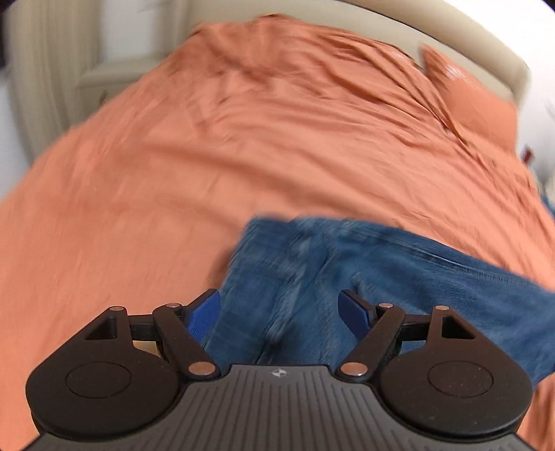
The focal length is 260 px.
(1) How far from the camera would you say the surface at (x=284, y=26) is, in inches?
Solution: 25.1in or so.
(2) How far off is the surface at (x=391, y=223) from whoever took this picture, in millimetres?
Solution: It's about 346mm away.
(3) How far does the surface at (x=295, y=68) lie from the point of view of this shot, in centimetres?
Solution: 62.2cm from the camera.
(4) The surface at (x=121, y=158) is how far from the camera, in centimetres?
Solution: Somewhere near 31.2cm.
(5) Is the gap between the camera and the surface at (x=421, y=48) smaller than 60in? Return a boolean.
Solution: True
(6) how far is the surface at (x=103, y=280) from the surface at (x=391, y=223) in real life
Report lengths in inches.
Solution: About 14.5in, straight-line.
